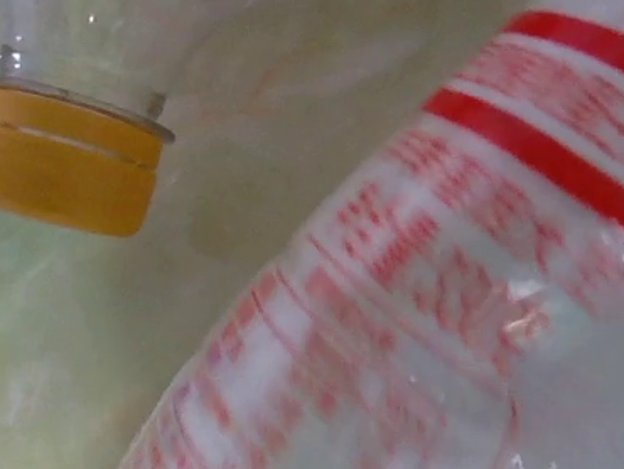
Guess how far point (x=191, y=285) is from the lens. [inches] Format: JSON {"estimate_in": 5}
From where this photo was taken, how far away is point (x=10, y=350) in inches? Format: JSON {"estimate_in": 6}
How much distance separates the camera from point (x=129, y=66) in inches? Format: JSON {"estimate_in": 4}
